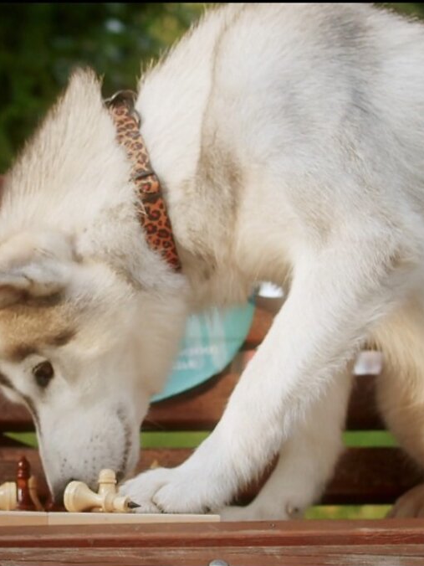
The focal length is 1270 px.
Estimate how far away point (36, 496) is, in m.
2.713
